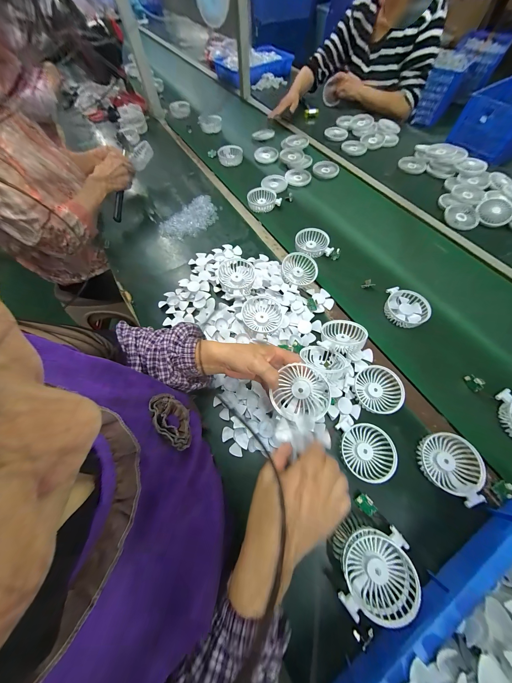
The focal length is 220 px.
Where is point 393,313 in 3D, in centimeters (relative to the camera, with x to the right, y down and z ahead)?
(31.7, -6.5, 50.9)

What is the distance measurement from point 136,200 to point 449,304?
992 mm

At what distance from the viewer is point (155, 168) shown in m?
0.860

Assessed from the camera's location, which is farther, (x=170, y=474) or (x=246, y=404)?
(x=246, y=404)

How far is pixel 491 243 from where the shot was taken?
0.613 metres

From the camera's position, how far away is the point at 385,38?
0.942 meters

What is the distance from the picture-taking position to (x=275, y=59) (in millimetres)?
1361

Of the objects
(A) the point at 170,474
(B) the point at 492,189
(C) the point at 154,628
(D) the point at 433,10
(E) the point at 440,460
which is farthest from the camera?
(D) the point at 433,10

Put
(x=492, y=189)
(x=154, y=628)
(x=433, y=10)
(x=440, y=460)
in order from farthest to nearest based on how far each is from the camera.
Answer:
(x=433, y=10)
(x=492, y=189)
(x=440, y=460)
(x=154, y=628)

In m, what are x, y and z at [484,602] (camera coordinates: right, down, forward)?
(0.268, 0.306, 0.258)

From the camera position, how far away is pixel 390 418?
421mm

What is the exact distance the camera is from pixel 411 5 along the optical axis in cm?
84.2

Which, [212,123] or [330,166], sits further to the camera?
[212,123]

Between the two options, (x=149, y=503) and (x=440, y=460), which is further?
(x=440, y=460)

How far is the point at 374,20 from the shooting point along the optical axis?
3.106 feet

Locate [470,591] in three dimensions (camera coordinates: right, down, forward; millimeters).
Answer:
(263, 306, 269)

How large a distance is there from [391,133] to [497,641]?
1341mm

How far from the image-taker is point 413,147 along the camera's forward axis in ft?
2.757

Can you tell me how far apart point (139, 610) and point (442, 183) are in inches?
46.64

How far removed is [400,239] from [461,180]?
1.174ft

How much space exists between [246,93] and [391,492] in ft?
5.852

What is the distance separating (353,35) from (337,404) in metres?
1.692

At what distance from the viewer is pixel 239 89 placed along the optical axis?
3.940 feet
